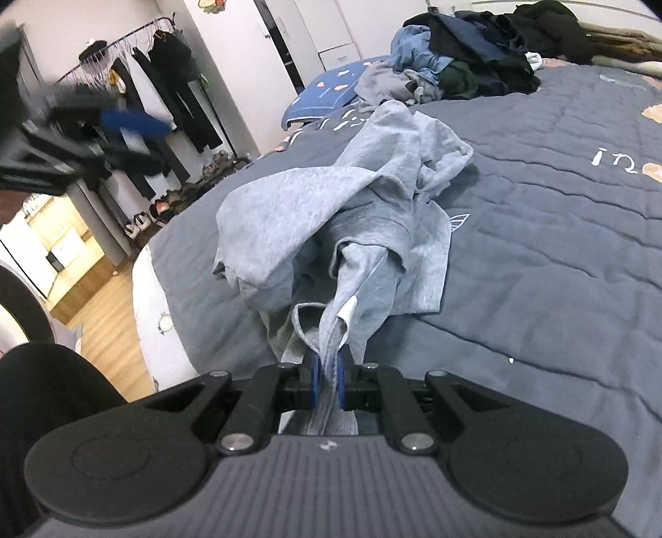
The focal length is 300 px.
what is distance of the dark grey quilt located at (538, 232) to the camera
Around 0.242 m.
In terms of distance from the camera, does the blue pillow located at (327, 93) exceed pixel (496, 301)?
Yep.
Verify: pixel (446, 195) has smaller depth from the camera than pixel (296, 56).
Yep.
Tell me how far into the scene pixel (376, 92) sits, measured from the camera.
Around 0.693 m.
